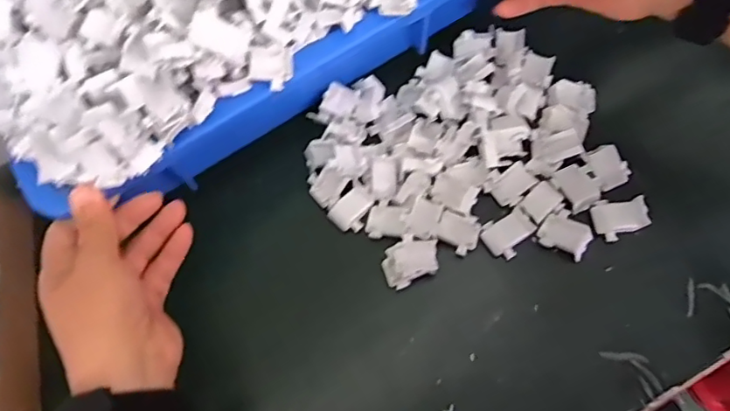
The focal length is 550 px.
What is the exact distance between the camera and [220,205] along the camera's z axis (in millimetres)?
431

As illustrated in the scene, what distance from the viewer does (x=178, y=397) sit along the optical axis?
1.265 feet

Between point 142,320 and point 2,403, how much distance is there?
12.3 cm

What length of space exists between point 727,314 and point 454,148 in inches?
8.42

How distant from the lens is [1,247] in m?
0.373

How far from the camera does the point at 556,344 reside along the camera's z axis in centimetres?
36.7

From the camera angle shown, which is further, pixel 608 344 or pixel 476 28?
pixel 476 28

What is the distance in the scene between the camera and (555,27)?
458 mm

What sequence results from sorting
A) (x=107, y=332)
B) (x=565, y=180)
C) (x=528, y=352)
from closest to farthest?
(x=107, y=332) → (x=528, y=352) → (x=565, y=180)

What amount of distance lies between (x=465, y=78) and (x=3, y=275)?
359 millimetres

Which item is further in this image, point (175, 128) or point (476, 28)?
point (476, 28)

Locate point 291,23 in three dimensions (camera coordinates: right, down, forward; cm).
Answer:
(-4.8, -11.8, 35.4)

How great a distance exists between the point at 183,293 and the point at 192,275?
15mm

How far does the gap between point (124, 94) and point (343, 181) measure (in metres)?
0.158

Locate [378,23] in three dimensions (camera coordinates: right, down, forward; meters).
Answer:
(0.009, -0.121, 0.364)

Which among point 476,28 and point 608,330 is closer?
point 608,330

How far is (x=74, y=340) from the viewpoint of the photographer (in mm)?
286

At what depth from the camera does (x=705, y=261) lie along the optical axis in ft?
1.294

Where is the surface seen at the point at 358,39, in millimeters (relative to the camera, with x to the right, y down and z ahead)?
(-5, -111, 368)

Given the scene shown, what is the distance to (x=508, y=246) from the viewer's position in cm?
38.9

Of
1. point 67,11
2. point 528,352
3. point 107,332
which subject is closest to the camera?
point 107,332

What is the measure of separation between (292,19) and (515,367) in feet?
0.888

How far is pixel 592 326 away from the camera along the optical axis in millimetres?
372
